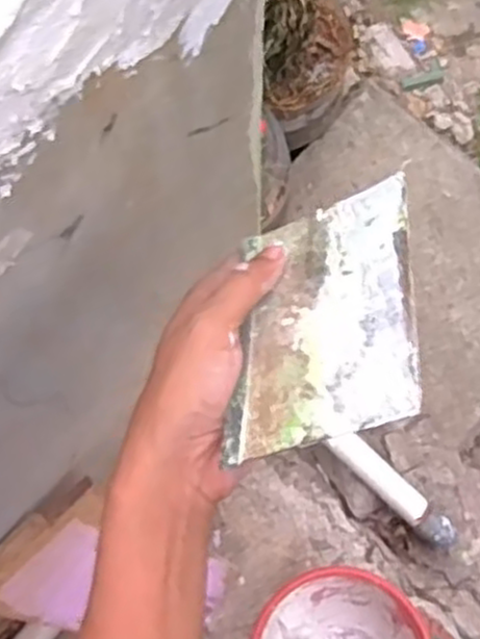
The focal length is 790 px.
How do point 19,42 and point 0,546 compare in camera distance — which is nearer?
point 19,42

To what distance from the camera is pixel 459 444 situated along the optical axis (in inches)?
51.37

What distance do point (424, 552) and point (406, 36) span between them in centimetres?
98.0

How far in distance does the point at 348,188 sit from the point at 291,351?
1082mm

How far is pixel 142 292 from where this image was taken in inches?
21.87

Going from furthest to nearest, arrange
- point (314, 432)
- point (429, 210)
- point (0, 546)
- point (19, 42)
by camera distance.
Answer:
1. point (429, 210)
2. point (0, 546)
3. point (314, 432)
4. point (19, 42)

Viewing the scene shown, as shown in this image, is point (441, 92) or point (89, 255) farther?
point (441, 92)

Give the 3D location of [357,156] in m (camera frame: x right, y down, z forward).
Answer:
(0.211, -0.293, 1.385)

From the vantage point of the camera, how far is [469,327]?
1326 millimetres

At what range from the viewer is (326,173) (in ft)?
4.537

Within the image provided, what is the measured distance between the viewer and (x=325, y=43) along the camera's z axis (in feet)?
3.748

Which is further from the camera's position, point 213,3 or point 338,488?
point 338,488

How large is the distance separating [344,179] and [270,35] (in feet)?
1.303

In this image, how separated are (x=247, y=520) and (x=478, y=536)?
37.5cm

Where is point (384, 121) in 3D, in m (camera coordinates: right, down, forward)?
(0.264, -0.361, 1.396)

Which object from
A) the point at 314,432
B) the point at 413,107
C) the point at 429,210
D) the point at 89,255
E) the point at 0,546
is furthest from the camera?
the point at 413,107

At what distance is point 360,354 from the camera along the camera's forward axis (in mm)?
301

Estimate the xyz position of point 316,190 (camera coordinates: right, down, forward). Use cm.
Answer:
(13.5, -22.8, 137.6)

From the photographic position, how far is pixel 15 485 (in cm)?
64.7

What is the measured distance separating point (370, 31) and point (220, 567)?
1.031 metres

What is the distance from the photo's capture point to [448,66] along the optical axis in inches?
60.13

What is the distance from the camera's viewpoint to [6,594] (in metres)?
0.769

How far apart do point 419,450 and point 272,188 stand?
48.1 cm
